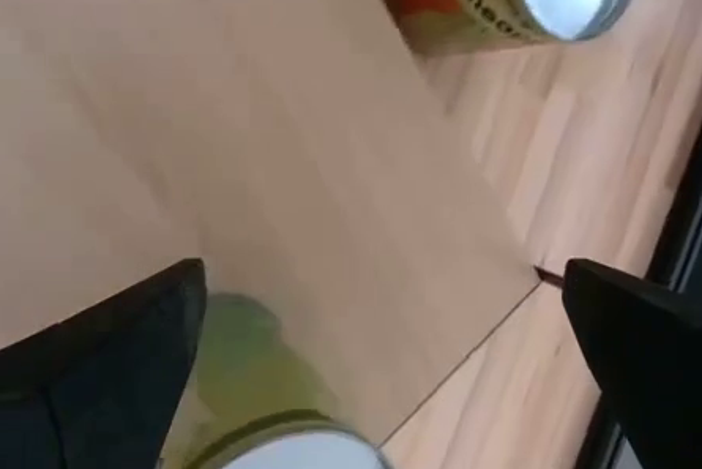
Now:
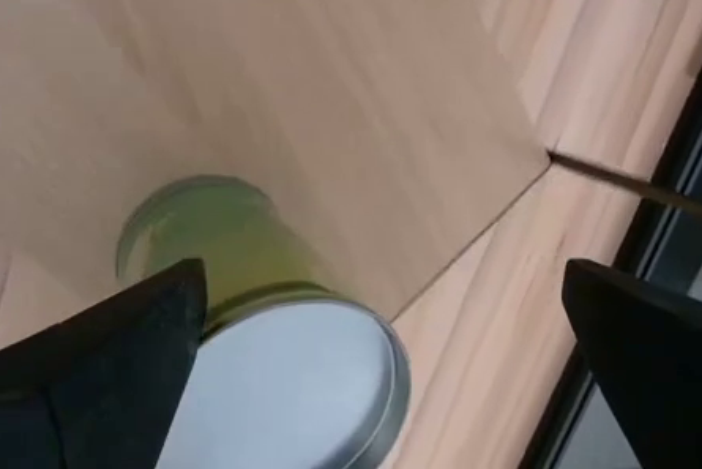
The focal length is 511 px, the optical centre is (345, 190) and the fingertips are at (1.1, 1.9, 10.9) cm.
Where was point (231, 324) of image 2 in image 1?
[232, 458]
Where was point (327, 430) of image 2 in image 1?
out of view
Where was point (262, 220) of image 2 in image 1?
[268, 343]
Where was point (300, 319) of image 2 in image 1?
[299, 450]
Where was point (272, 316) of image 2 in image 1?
[271, 449]
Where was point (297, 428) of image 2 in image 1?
out of view
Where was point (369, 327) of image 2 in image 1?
[365, 455]
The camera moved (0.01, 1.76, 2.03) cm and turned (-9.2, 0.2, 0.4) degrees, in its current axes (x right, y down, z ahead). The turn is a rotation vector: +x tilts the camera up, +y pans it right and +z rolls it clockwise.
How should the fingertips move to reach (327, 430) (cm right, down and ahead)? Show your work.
In image 1: out of view, so can't triangulate
Depth by eye ≈ 12.3 cm
Right of the camera = (x − centre x) × depth ÷ focal length = (327 − 345) × 12.3 ÷ 511 = -0.4 cm
Down from the camera = (y − centre y) × depth ÷ focal length = (430 − 190) × 12.3 ÷ 511 = 5.8 cm
Offset = (right, down, depth) − fingertips = (-0.4, 5.8, 12.3) − (1.1, 1.9, 10.9) = (-1.5, 3.9, 1.4) cm
Between the fingers? no
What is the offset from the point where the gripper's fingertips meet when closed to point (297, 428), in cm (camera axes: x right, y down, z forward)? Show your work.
In image 1: out of view, so can't triangulate
Depth by eye ≈ 11.9 cm
Right of the camera = (x − centre x) × depth ÷ focal length = (297 − 345) × 11.9 ÷ 511 = -1.1 cm
Down from the camera = (y − centre y) × depth ÷ focal length = (428 − 190) × 11.9 ÷ 511 = 5.5 cm
Offset = (right, down, depth) − fingertips = (-1.1, 5.5, 11.9) − (1.1, 1.9, 10.9) = (-2.2, 3.6, 1.0) cm
Between the fingers? no
